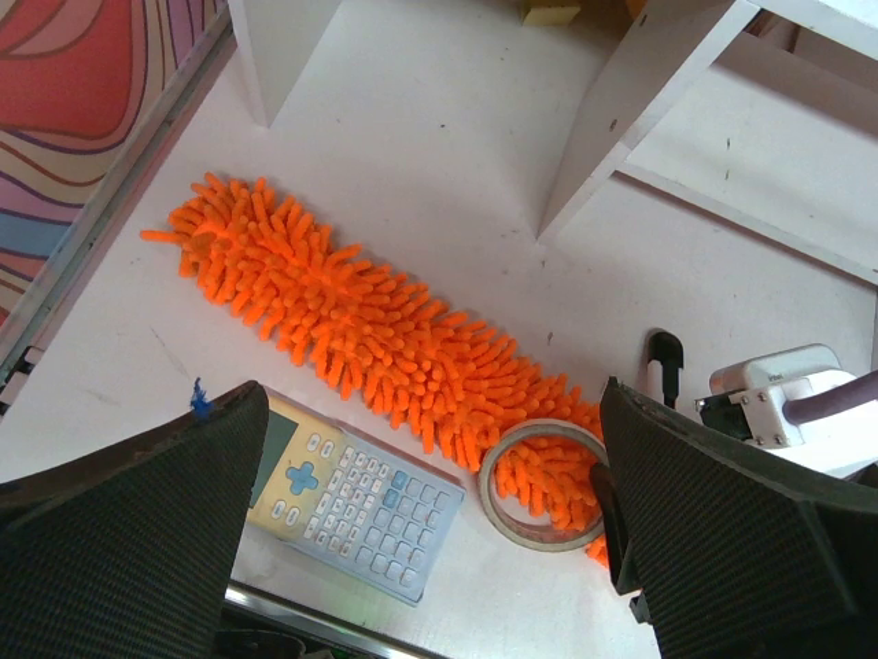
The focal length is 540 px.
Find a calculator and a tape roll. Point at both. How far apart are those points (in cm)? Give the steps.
Calculator: at (351, 501), depth ≈ 34.9 cm
Tape roll: at (541, 538), depth ≈ 36.3 cm
Offset in the image plane ≈ 12.9 cm
Depth offset = 36.3 − 34.9 = 1.4 cm
Distance = √(offset in the image plane² + depth offset²) = √(12.9² + 1.4²) = 13.0 cm
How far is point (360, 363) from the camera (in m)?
0.364
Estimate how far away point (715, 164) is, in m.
0.342
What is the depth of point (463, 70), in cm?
47.9
